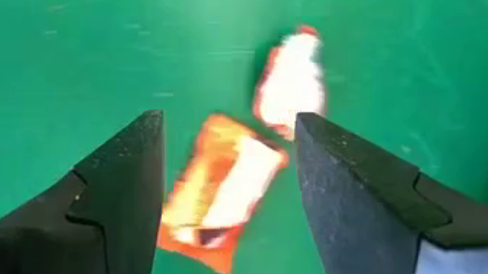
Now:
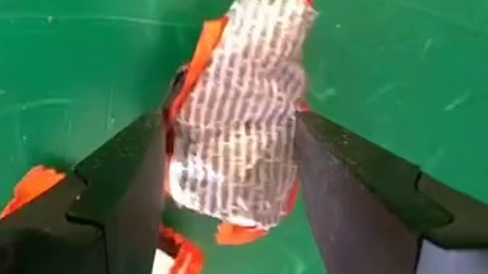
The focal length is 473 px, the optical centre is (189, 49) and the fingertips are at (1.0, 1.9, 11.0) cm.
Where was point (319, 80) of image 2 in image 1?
[334, 73]
